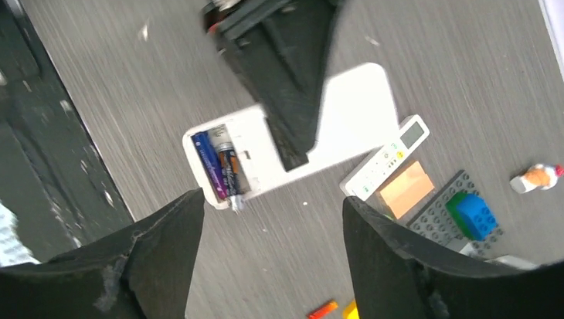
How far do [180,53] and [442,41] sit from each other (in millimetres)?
376

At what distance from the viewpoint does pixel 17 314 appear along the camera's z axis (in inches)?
1.85

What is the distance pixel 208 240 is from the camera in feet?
1.29

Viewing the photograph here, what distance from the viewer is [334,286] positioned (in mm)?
445

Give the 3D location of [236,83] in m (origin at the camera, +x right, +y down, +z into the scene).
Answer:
(-0.055, -0.091, 0.404)

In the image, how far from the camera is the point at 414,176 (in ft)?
1.53

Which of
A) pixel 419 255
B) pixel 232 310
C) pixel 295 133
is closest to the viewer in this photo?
pixel 419 255

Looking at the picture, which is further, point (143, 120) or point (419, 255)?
point (143, 120)

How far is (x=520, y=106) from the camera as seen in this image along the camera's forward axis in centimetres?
54.5

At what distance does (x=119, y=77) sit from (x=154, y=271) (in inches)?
13.09

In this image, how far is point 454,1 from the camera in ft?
1.65

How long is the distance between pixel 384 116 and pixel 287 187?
0.23 metres

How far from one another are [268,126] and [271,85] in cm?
2.6

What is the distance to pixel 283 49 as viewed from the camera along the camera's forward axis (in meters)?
0.18

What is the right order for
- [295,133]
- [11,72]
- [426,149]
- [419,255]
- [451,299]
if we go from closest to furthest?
[451,299], [419,255], [295,133], [11,72], [426,149]

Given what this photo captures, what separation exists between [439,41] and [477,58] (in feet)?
0.24

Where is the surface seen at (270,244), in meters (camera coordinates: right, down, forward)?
(-0.014, 0.107, 0.418)

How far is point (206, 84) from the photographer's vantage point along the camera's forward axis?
15.48 inches

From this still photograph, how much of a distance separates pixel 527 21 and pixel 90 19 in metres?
0.64

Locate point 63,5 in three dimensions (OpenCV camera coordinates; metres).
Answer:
(-0.230, -0.163, 0.348)

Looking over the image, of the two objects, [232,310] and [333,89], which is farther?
[232,310]

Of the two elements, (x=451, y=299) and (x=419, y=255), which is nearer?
(x=451, y=299)

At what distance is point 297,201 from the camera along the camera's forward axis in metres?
0.43
